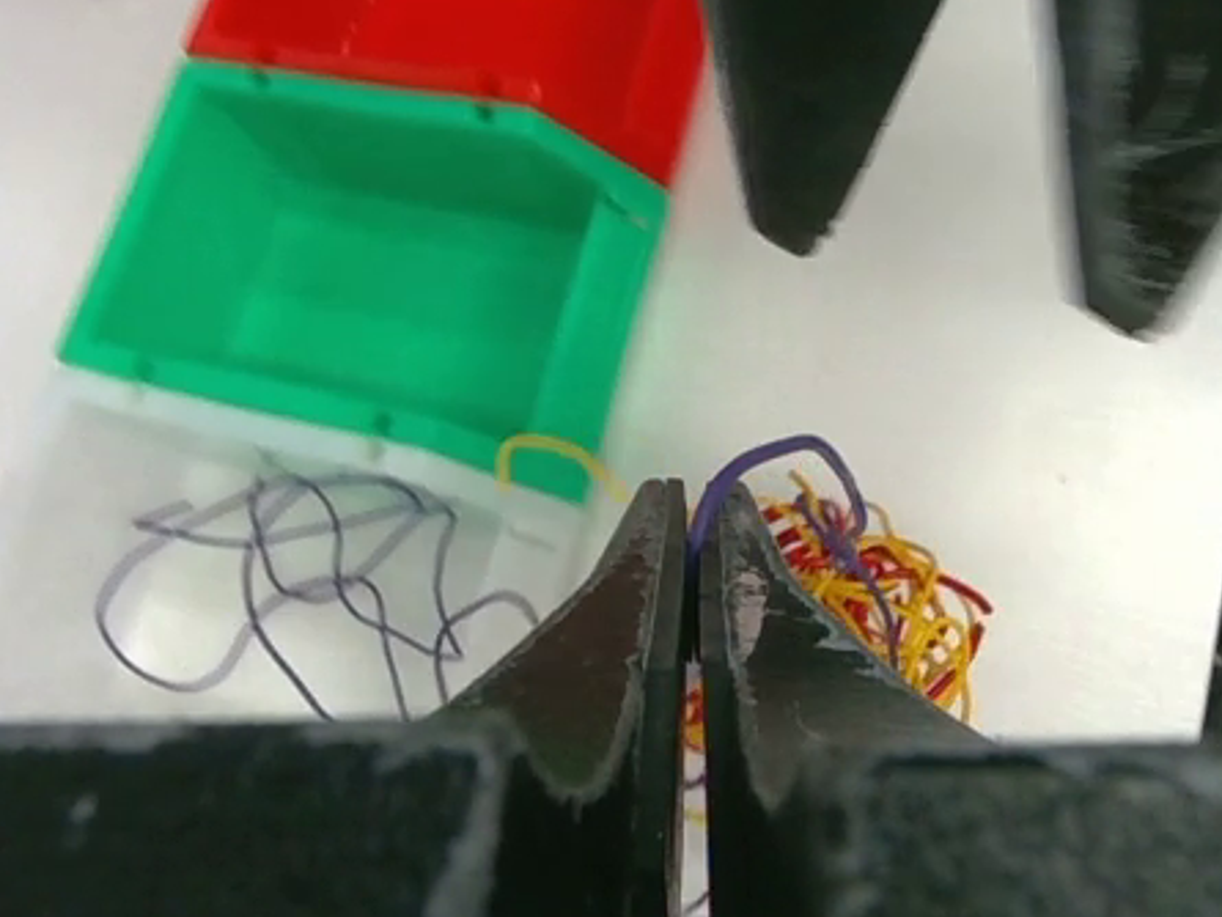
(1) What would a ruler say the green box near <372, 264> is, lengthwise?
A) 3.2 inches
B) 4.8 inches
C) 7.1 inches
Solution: C)
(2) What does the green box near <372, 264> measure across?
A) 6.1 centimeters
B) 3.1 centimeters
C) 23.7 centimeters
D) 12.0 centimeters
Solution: D)
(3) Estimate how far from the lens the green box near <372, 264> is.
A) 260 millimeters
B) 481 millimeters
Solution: B)
